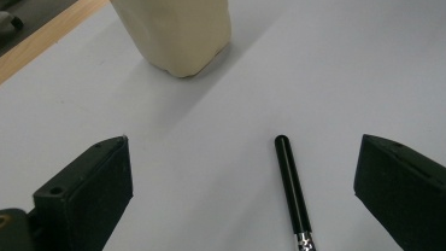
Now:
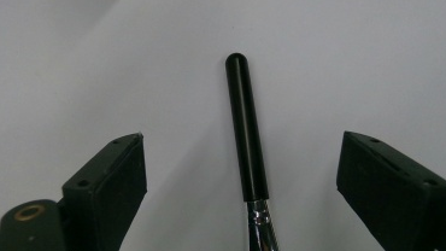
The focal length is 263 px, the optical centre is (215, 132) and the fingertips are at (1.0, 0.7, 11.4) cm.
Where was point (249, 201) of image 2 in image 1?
[298, 233]
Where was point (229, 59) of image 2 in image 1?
[277, 139]
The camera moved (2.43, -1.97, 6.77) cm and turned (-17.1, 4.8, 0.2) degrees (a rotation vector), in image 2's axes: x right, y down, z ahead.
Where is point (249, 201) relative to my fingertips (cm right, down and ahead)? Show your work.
In image 1: (298, 233)
Lens distortion: small
With the camera's turn undone = (298, 233) rotated by (17.1, -4.8, -0.2) degrees = (270, 149)
Disparity in y = 149 - 201 = -52 px
Pixels from centre = 149 - 132 = 17 px
Depth = (focal length * move down - pixels from centre * move ahead) / disparity = (263 * (-1.97) - 17 * 6.77) / (-52) = (-518.11 - 115.09) / (-52) = -633.2 / (-52) = 12.2 cm
Right of the camera = (x - centre x) * depth / focal length = (249 - 215) * 12.2 / 263 = 1.6 cm
Down from the camera = (y - centre y) * depth / focal length = (201 - 132) * 12.2 / 263 = 3.2 cm
From the fingertips = (right, down, depth) - fingertips = (1.6, 3.2, 12.2) - (1.0, 0.7, 11.4) = (0.6, 2.5, 0.8) cm
Between the fingers? no
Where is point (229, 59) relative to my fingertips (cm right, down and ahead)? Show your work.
In image 1: (277, 139)
Lens distortion: small
With the camera's turn undone = (277, 139) rotated by (17.1, -4.8, -0.2) degrees = (256, 59)
Disparity in x = 256 - 229 = 27 px
Pixels from centre = 256 - 215 = 41 px
Depth = (focal length * move right - pixels from centre * move ahead) / disparity = (263 * 2.43 - 41 * 6.77) / 27 = (639.09 - 277.57) / 27 = 361.52 / 27 = 13.4 cm
Right of the camera = (x - centre x) * depth / focal length = (229 - 215) * 13.4 / 263 = 0.7 cm
Down from the camera = (y - centre y) * depth / focal length = (59 - 132) * 13.4 / 263 = -3.7 cm
From the fingertips = (right, down, depth) - fingertips = (0.7, -3.7, 13.4) - (1.0, 0.7, 11.4) = (-0.3, -4.4, 2.0) cm
Between the fingers? no
